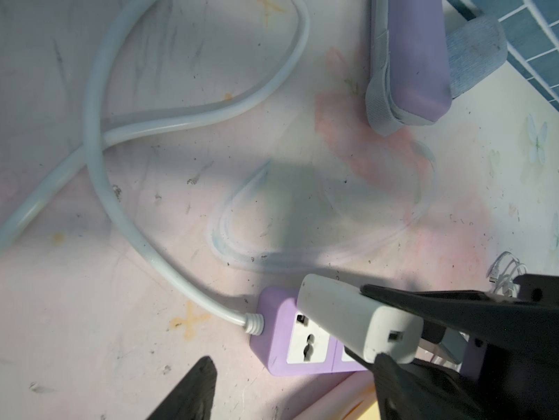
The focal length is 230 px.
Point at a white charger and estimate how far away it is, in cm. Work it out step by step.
Location: (375, 328)
Opposite edges: (346, 346), (368, 297)
Apparent size = sqrt((368 - 346)^2 + (346 - 297)^2) = 54 px
Physical size ≈ 2.7 cm
Distance = focal length * physical size / apparent size = 230 * 2.7 / 54 = 11.5 cm
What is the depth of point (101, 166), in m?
0.127
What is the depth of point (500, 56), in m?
0.281
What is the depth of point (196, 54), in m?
0.149
